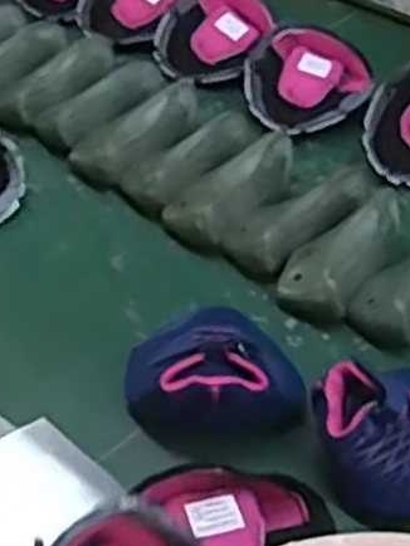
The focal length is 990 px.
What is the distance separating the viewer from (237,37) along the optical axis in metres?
1.218

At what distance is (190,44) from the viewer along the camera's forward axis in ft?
4.029

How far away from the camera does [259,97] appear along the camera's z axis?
114.1 centimetres

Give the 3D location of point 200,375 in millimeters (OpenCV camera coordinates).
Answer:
(-3, 77, 736)

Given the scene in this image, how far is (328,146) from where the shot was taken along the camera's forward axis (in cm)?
108.5

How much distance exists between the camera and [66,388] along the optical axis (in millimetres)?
841

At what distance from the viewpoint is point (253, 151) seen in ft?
3.244

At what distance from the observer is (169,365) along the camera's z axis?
754 mm

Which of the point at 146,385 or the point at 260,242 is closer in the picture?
the point at 146,385

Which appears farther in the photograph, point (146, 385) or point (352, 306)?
point (352, 306)

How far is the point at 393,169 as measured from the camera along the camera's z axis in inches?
41.51

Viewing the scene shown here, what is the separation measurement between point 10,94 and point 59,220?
20.8 cm

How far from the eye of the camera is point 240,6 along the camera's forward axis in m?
1.225

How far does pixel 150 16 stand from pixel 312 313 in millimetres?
594

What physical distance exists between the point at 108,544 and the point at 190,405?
1.161 feet

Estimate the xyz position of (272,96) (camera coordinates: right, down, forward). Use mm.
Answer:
(78, -202, 1141)

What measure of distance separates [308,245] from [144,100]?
0.277 meters

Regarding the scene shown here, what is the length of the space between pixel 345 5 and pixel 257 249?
0.584 m

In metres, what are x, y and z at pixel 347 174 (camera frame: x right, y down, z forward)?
(0.140, -0.096, 0.964)

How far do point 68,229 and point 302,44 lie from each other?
370 millimetres
